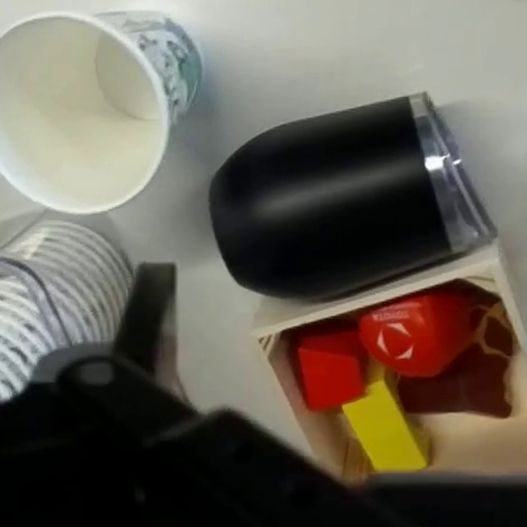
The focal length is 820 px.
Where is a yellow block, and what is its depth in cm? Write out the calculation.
Position in the image: (382, 430)
Edge pixels: (359, 442), (405, 415)
Apparent size = √((405 − 359)² + (442 − 415)²) = 53 px
True size ≈ 3.1 cm
Distance from the camera = focal length × true size ÷ apparent size = 820 × 3.1 ÷ 53 = 48.0 cm
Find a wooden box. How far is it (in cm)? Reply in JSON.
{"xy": [445, 273], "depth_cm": 39.0}
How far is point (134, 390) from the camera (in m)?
0.111
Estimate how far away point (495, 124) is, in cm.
42.4
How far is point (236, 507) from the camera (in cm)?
8.3
